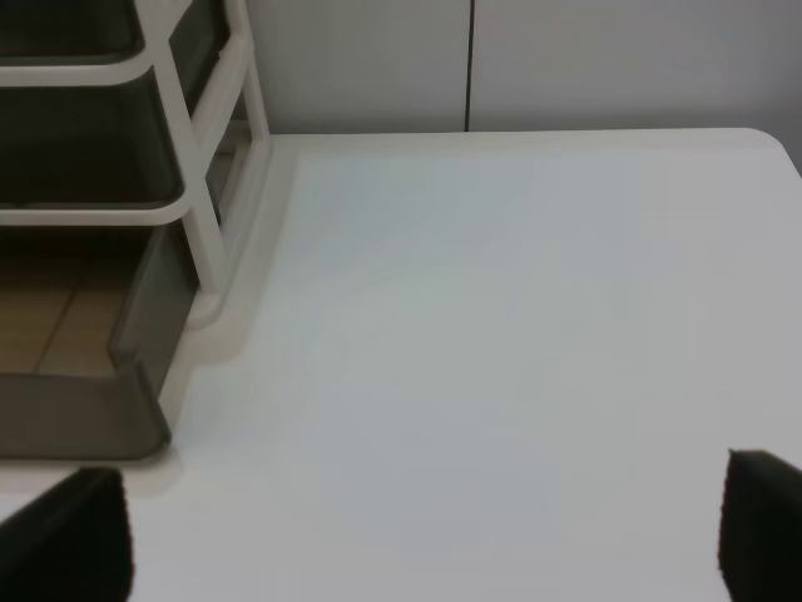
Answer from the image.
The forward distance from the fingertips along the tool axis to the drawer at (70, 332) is 358 millimeters.
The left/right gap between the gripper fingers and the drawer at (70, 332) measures 219 millimeters to the left.
